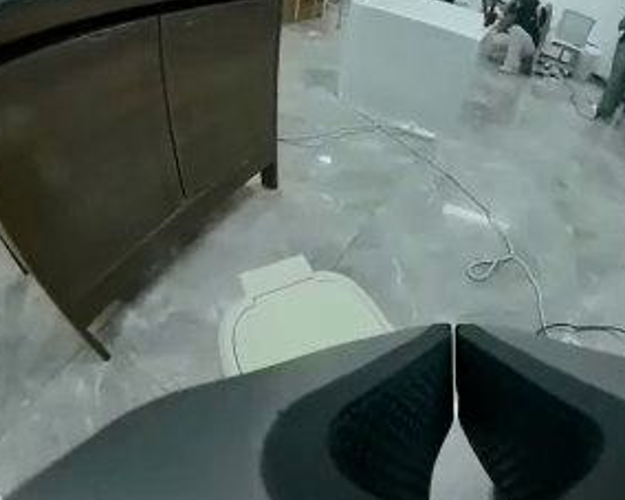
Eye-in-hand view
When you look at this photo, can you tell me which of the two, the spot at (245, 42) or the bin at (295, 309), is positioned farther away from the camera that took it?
spot at (245, 42)
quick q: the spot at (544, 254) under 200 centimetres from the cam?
Yes.
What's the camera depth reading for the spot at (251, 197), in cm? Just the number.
124
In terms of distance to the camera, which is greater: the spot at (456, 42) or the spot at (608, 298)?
spot at (456, 42)
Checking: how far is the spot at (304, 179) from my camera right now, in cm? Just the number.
131
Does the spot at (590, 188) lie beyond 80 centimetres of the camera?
Yes.
